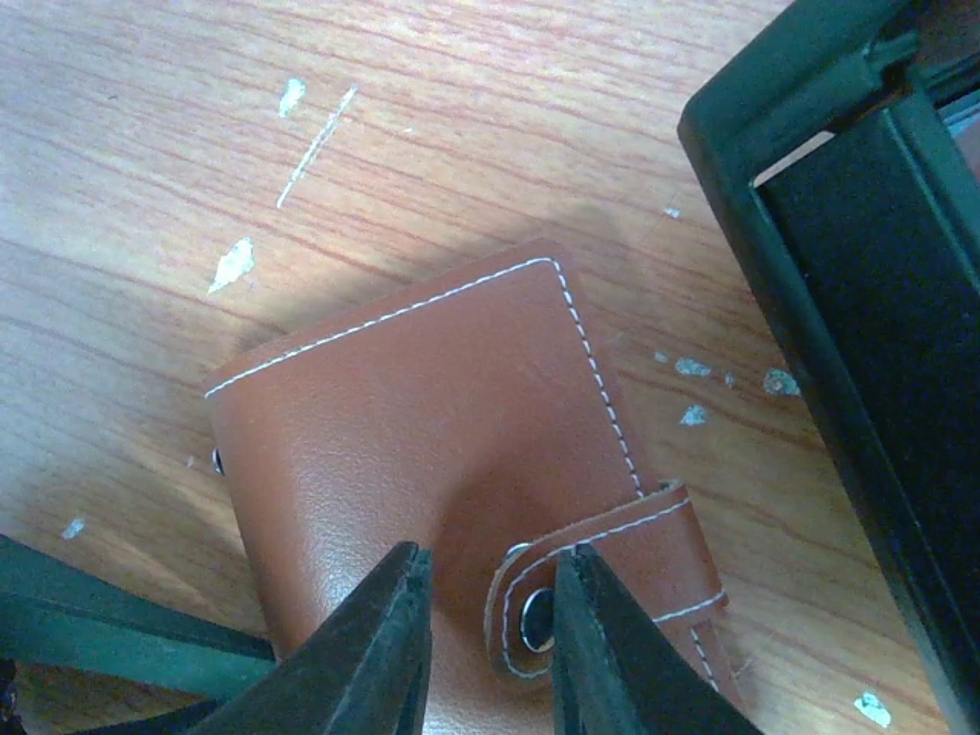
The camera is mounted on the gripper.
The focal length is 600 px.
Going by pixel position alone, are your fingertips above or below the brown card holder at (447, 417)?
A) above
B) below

B

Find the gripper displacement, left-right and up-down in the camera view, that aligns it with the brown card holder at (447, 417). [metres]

0.010 metres to the left and 0.010 metres up.

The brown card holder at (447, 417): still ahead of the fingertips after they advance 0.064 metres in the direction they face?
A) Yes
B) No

B

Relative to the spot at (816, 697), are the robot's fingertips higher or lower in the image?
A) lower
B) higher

B

